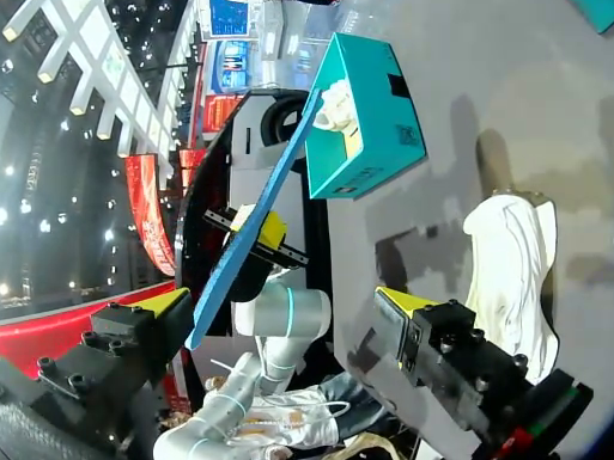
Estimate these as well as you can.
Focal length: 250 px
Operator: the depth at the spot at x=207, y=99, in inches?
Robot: Approximately 258.3 in.
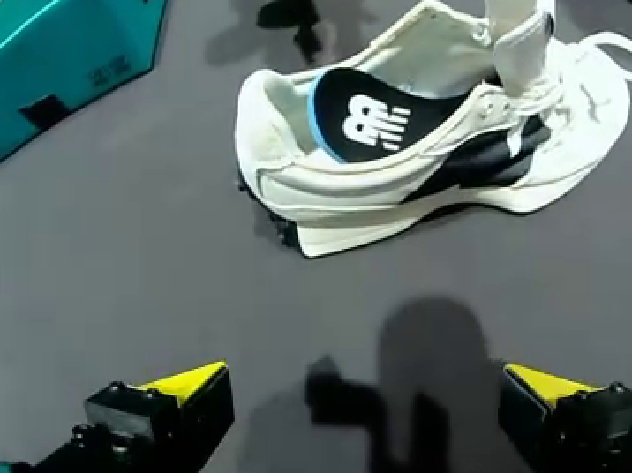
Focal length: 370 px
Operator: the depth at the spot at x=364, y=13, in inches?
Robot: Approximately 12.9 in.
